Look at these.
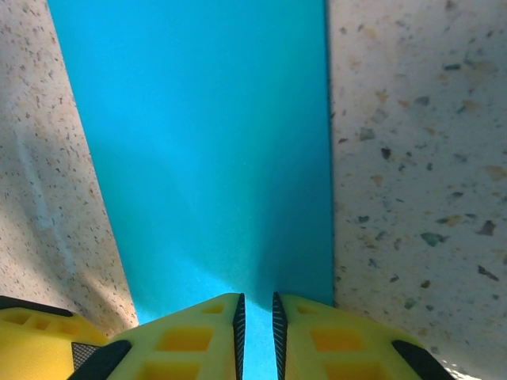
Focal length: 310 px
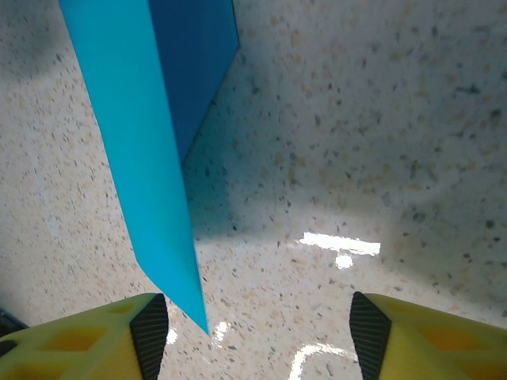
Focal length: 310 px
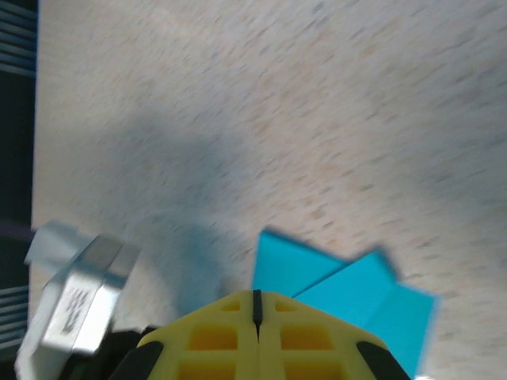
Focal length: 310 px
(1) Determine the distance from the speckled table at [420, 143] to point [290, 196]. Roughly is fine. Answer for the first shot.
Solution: Straight line: 0.03 metres.
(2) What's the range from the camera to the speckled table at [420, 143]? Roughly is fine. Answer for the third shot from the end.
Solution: Close to 0.06 metres.
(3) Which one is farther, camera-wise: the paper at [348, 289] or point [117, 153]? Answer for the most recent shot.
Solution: Point [117, 153] is the more distant one.
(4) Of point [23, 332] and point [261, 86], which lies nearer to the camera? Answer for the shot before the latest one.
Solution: Point [23, 332], it seems.
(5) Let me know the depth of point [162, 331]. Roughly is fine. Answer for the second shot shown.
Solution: That's 0.09 metres.
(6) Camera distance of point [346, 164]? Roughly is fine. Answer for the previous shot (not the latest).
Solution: Estimated at 0.10 metres.
